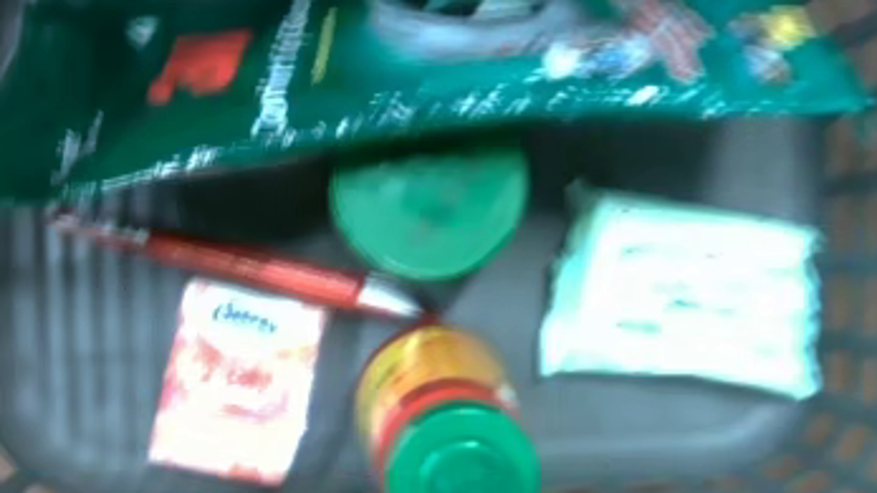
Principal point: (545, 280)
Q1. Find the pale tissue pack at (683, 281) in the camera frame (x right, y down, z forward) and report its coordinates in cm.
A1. (5.9, 0.1, 34.9)

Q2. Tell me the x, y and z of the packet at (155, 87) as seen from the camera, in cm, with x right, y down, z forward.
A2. (-12.9, -6.4, 27.1)

